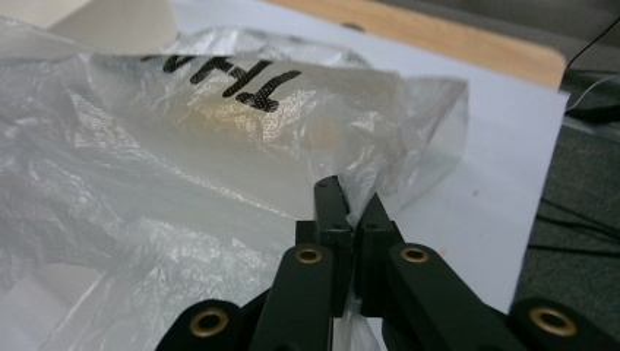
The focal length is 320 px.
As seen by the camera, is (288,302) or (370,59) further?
(370,59)

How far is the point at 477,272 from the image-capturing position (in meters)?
0.228

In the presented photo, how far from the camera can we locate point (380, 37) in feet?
1.318

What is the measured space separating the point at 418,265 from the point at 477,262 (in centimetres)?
20.1

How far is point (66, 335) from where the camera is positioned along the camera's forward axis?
0.216 meters

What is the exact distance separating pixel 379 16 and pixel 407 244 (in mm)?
429

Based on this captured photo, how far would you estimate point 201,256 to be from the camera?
0.204 metres

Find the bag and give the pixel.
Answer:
(183, 146)

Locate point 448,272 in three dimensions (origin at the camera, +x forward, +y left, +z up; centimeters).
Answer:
(6.2, -2.7, -1.9)

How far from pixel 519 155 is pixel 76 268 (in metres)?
0.377

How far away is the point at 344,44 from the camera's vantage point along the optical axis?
373 millimetres

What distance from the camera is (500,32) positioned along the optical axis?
1.297 metres

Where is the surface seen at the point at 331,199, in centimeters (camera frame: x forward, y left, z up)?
(9.4, -0.6, -0.7)

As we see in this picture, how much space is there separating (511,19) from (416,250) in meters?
1.662

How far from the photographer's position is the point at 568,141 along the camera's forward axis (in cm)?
103.4

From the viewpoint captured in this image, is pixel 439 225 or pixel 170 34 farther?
pixel 170 34

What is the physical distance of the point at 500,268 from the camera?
0.229m

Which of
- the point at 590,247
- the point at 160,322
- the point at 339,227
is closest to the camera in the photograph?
the point at 339,227
